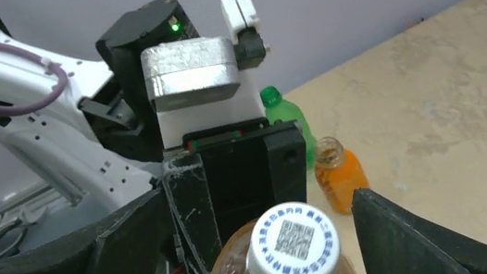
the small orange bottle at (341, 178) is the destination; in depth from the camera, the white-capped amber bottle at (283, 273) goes farther
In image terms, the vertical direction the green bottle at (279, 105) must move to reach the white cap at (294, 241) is down.
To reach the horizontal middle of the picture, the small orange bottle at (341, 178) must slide left.
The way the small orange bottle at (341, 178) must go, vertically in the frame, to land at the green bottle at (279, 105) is up.
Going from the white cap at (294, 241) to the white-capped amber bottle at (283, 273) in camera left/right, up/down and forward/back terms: 0.4 centimeters left, 0.7 centimeters down and 0.8 centimeters back.
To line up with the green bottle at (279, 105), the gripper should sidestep right.
